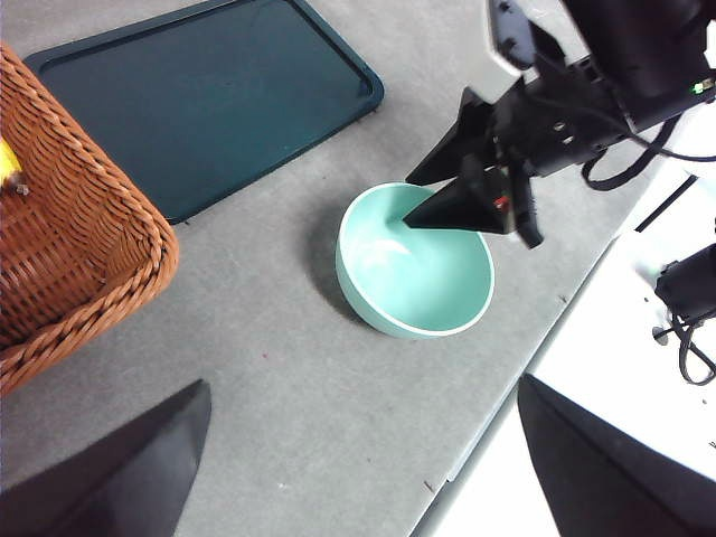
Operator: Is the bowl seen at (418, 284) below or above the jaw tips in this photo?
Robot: In the photo, the bowl seen at (418, 284) is above the jaw tips.
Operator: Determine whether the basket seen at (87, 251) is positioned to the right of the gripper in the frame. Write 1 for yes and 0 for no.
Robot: 0
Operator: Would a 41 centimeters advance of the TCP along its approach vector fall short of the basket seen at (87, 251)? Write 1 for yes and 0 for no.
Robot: 0
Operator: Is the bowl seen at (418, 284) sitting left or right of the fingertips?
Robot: I'd say right.
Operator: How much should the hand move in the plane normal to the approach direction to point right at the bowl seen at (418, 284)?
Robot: The gripper should go 4.1 centimeters right and 8.4 centimeters down.
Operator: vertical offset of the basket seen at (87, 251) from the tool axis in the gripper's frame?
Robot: You'd move 2.8 centimeters down.
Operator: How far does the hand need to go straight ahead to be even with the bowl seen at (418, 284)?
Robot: Around 27.3 centimeters forward.
